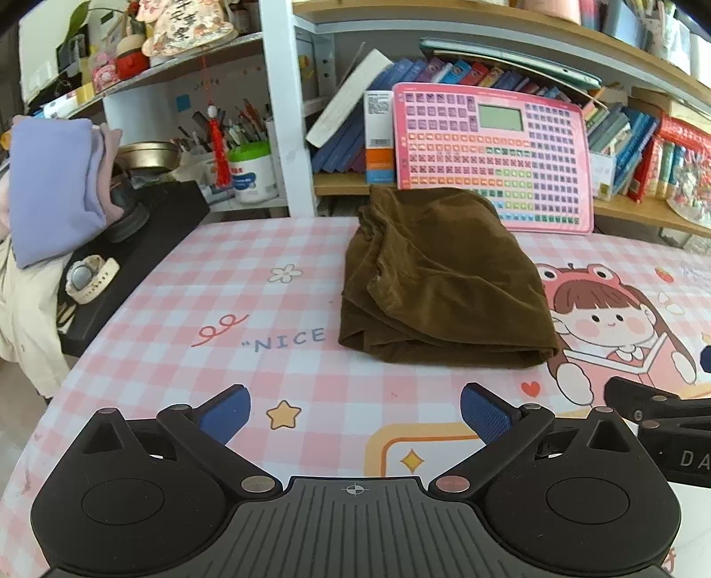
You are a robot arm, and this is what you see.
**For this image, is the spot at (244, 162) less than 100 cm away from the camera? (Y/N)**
Y

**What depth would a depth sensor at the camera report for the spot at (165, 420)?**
8.0 cm

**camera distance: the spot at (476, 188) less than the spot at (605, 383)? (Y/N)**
N

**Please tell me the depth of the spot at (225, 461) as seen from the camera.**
6.6 cm

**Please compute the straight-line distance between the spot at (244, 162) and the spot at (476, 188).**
37.4 cm

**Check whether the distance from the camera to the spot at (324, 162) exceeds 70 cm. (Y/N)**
N

